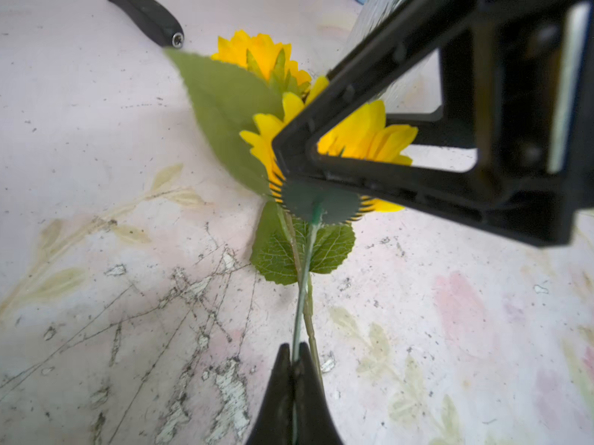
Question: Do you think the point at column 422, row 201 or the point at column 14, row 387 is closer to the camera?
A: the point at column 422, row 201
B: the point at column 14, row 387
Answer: A: the point at column 422, row 201

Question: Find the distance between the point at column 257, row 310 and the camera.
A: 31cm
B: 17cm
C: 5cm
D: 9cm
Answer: B: 17cm

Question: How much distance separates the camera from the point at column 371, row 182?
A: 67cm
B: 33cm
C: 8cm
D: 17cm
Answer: C: 8cm

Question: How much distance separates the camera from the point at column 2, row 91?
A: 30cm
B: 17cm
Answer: B: 17cm

